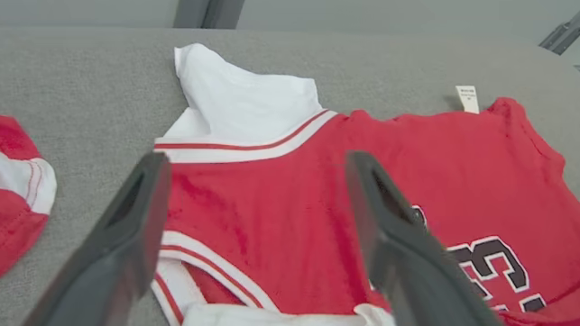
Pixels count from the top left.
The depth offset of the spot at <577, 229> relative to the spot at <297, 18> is -16.9 in.
